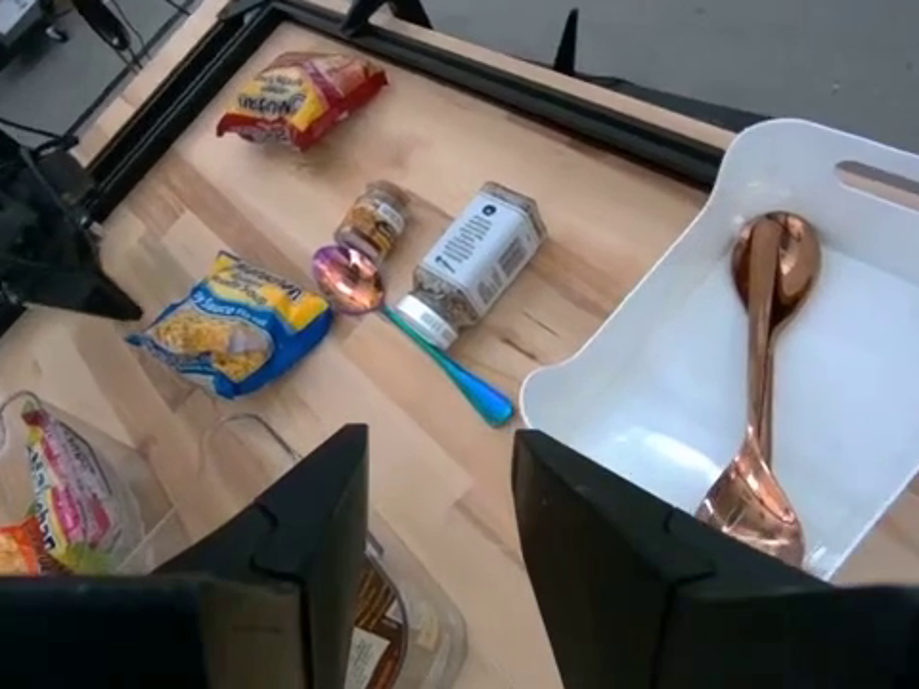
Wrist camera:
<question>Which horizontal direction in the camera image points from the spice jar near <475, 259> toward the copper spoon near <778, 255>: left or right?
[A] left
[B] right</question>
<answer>B</answer>
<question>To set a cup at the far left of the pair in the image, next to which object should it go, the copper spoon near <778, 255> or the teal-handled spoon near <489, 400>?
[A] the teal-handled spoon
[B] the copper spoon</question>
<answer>A</answer>
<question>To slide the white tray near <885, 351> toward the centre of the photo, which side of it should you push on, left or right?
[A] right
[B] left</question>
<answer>A</answer>
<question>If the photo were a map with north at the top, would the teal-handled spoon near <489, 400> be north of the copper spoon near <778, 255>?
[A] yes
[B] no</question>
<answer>B</answer>
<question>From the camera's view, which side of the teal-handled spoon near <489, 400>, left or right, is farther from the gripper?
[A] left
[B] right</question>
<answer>B</answer>
